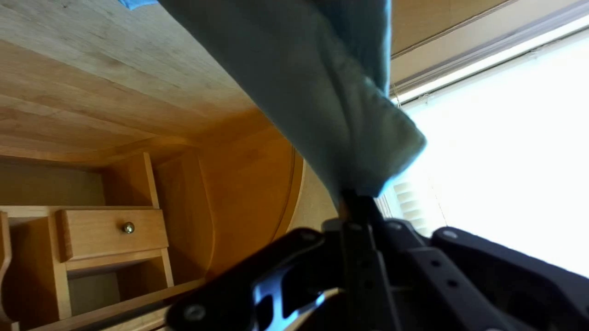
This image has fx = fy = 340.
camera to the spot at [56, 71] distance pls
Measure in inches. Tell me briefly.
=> Roughly 18.2 in from the viewpoint.
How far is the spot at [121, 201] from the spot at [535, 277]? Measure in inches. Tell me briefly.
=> Just about 31.8 in.
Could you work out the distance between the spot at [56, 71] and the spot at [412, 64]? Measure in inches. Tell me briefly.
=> Looks like 25.6 in.
